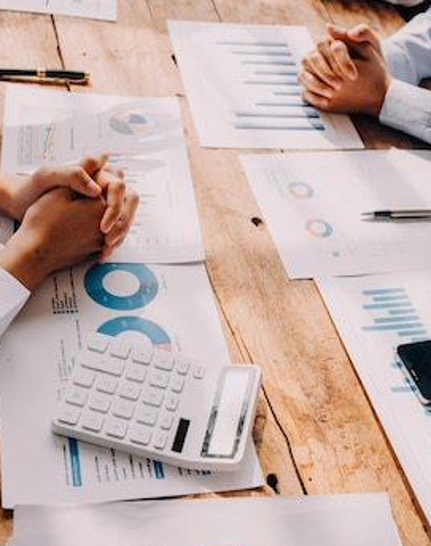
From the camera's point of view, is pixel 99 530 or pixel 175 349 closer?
pixel 99 530

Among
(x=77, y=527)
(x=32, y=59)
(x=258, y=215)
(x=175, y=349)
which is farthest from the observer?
(x=32, y=59)

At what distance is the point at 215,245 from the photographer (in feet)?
3.32

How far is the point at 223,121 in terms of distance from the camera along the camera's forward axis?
3.96ft

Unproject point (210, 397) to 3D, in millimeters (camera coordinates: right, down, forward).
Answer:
(-5, 124, 812)

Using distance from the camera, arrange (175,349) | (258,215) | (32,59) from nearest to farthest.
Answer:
(175,349), (258,215), (32,59)

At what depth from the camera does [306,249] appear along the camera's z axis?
1.03m

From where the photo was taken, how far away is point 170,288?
944mm

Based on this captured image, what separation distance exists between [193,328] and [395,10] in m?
0.96

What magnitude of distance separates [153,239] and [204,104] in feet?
1.03

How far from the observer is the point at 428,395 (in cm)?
86

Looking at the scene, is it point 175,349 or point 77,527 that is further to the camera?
point 175,349

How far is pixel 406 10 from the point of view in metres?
1.81

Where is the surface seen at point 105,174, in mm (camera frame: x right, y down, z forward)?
(-133, -119, 1011)

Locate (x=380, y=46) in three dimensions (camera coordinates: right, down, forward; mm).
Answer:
(268, -364, 1368)

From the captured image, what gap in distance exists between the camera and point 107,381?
2.64 ft

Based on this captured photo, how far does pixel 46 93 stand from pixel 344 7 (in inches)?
25.0

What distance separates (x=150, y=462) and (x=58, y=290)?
0.25 meters

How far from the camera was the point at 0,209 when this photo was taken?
1007 mm

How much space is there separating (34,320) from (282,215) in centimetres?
36

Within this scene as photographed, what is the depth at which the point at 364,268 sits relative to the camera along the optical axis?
101 cm

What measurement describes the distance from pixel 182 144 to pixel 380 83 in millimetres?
334

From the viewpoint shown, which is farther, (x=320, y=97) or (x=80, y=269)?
(x=320, y=97)
